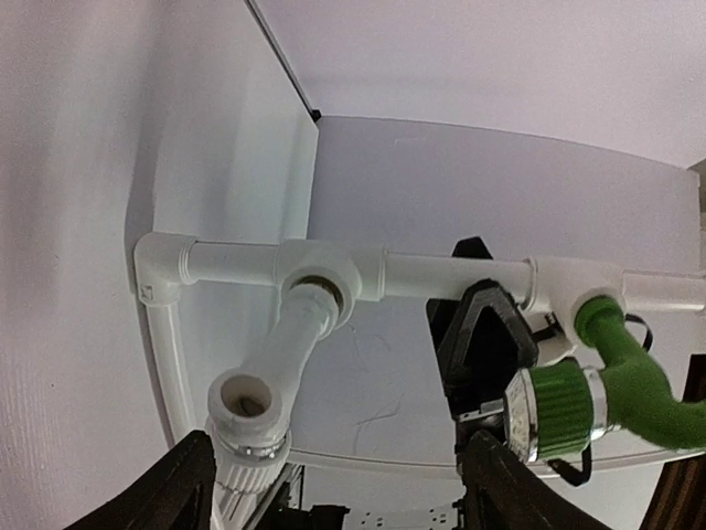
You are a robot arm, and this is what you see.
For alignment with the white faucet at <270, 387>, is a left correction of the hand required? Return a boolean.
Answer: true
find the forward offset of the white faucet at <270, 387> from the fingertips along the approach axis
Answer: 2.6 centimetres
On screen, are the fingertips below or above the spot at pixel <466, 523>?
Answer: above
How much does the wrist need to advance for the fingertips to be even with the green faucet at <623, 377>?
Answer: 1.8 centimetres
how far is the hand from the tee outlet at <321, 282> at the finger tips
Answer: 9.9 centimetres
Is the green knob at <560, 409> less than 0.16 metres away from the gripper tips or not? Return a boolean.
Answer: true
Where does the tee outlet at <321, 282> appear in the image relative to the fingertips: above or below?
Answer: above
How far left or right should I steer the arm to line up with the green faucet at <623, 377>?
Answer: 10.5 centimetres right
